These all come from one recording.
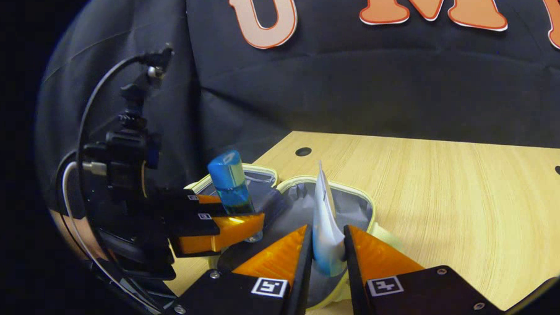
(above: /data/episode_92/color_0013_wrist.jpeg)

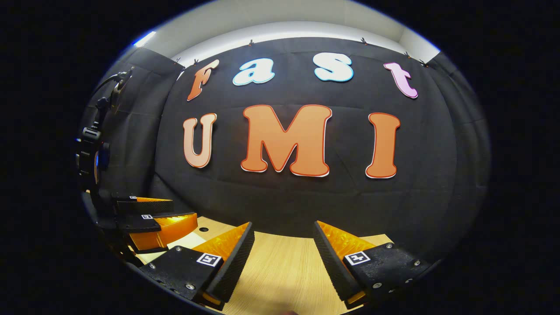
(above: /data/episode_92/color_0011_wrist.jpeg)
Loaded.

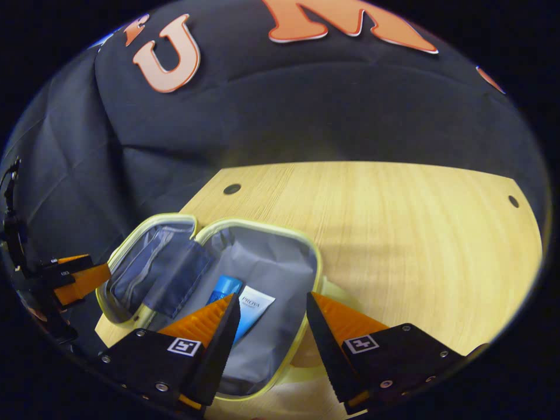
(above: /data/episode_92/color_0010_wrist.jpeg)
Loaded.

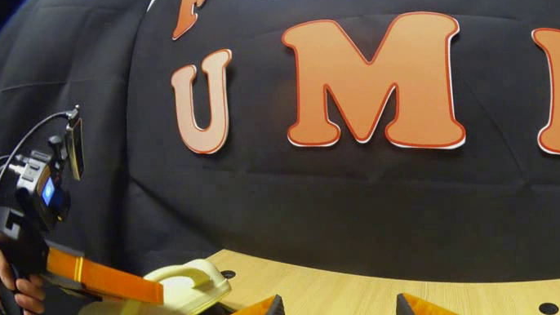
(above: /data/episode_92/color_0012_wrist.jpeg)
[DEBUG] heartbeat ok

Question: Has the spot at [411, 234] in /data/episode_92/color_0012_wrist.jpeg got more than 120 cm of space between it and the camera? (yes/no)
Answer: no

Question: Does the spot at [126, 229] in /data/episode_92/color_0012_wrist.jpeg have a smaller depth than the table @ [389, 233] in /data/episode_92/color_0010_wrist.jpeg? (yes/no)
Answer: no

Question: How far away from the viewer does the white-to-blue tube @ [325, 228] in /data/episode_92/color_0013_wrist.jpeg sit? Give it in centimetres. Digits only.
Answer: 12.2

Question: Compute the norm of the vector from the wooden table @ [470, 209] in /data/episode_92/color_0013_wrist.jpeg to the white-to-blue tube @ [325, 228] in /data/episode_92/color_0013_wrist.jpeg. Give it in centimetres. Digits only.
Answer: 36.6

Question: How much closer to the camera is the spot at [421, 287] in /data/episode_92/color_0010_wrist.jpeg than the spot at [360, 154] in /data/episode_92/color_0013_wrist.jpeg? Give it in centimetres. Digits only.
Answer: 34.6

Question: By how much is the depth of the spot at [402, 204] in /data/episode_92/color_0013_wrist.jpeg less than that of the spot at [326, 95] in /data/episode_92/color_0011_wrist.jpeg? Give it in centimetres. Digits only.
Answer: 14.5

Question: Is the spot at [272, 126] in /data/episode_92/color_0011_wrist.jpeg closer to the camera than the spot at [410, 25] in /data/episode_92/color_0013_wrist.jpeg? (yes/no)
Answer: no

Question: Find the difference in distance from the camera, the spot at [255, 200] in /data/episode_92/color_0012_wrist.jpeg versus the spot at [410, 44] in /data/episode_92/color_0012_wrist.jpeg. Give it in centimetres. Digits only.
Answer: 26.8

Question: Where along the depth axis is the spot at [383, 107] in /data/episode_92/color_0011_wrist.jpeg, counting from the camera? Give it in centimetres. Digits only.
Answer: 43.6

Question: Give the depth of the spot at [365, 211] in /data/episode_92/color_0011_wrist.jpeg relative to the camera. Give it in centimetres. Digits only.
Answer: 50.6

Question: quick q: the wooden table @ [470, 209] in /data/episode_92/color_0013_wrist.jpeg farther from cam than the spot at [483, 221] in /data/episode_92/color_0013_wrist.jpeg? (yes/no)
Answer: yes

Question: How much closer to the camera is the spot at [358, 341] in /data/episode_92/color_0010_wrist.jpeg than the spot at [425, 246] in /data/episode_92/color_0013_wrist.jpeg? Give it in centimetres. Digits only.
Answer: 18.1

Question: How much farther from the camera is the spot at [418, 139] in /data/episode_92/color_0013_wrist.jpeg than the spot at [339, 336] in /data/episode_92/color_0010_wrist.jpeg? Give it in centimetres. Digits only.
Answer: 42.2

